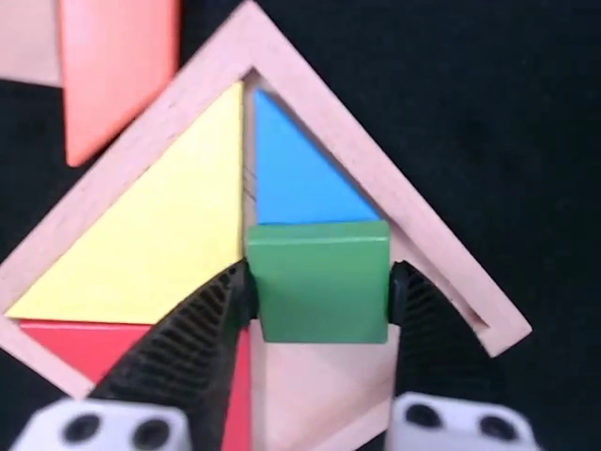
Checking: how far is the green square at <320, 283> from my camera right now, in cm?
Close to 11.5 cm.
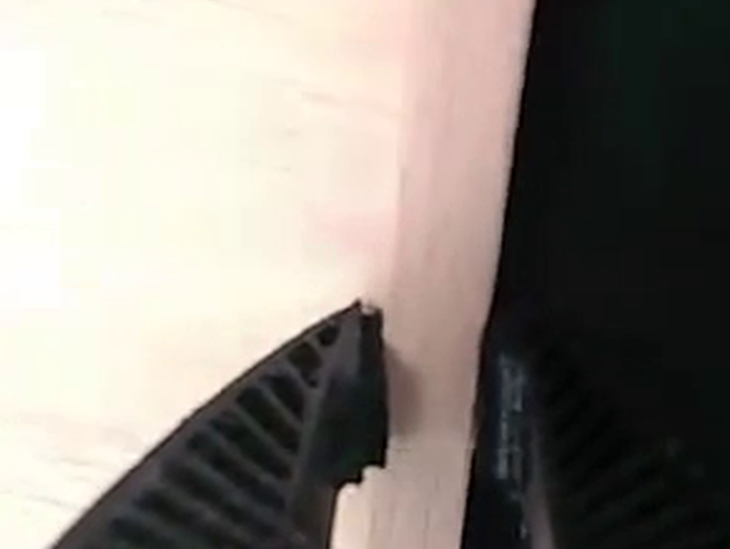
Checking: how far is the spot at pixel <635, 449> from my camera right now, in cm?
Close to 10.2 cm.
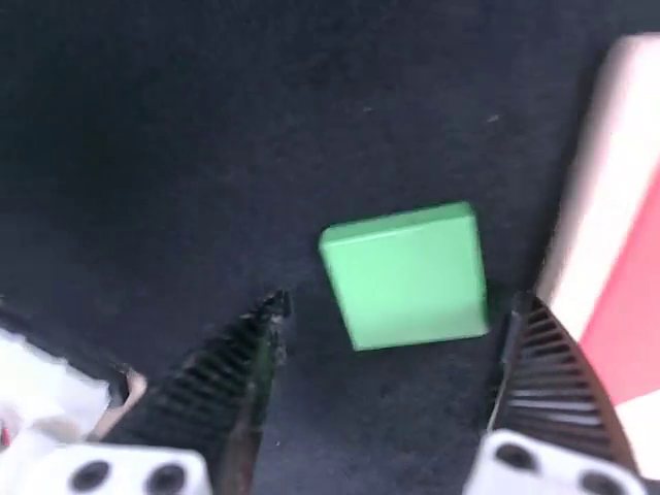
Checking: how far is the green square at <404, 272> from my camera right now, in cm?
Close to 11.5 cm.
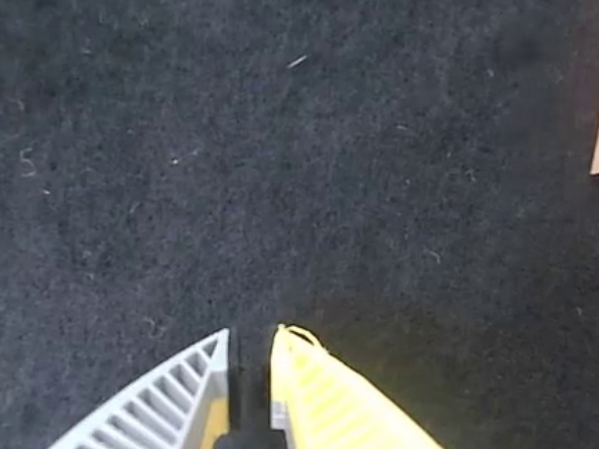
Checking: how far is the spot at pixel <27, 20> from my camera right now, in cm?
Close to 13.9 cm.
